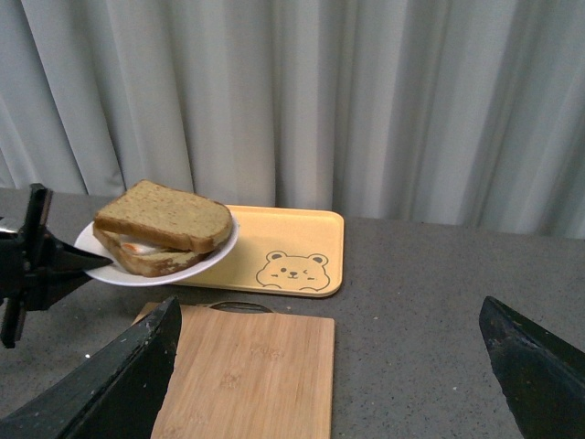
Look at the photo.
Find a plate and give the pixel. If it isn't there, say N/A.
(215, 257)
